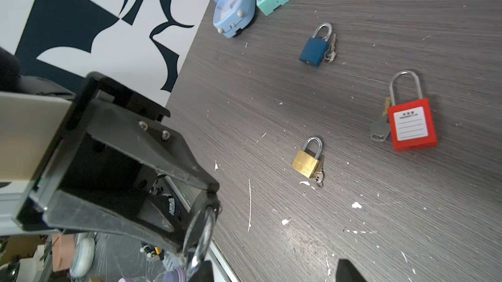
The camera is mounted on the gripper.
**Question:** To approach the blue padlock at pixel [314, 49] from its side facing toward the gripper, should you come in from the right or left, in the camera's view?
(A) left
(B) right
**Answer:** A

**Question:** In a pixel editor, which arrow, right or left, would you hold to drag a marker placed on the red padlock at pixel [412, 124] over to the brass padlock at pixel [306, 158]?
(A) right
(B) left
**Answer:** B

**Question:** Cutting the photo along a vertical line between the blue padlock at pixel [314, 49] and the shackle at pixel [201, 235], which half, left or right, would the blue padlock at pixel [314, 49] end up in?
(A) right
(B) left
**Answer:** A

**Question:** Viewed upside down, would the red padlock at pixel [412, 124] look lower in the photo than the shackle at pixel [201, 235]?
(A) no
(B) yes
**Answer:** B

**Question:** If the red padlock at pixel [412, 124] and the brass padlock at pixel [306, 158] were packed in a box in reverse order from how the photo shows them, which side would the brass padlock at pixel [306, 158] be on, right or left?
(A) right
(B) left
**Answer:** A

